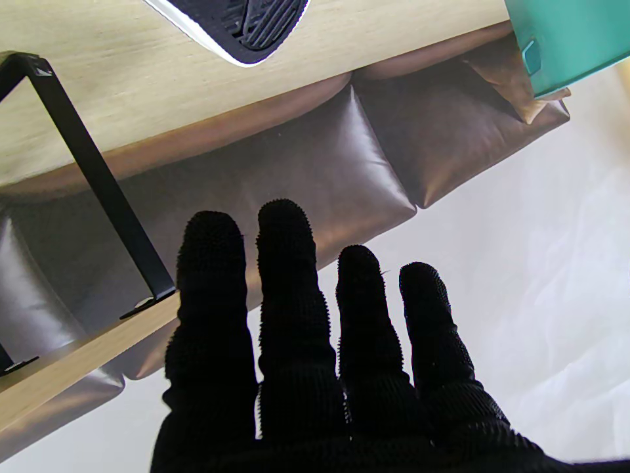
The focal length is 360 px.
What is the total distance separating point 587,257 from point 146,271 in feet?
2.15

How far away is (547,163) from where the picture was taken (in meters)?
0.56

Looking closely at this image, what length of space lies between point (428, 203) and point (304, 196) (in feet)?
0.60

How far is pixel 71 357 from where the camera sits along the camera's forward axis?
181mm

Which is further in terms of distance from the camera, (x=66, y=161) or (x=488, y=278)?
(x=488, y=278)

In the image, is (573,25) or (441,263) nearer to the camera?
(573,25)

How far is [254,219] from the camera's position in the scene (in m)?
0.44

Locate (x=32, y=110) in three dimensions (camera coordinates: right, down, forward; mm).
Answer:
(-181, -82, 256)

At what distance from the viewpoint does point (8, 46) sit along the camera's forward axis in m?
0.20

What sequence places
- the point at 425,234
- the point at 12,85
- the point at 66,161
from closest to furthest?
the point at 12,85 → the point at 66,161 → the point at 425,234

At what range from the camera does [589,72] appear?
0.26 meters

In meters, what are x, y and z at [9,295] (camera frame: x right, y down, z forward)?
(-0.275, 0.054, 0.363)

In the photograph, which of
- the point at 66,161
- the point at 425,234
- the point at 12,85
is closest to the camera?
the point at 12,85

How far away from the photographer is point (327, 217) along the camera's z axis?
463 millimetres

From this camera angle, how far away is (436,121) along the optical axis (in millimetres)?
515

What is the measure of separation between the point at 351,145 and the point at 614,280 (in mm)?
526

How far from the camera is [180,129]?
406 millimetres

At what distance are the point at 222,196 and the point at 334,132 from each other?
6.56 inches

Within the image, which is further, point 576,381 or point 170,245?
point 576,381

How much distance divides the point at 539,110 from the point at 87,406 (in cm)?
72.8

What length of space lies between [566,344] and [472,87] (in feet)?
1.45

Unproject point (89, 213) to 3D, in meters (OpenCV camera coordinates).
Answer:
(-0.225, -0.023, 0.393)

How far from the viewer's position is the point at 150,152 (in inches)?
15.91
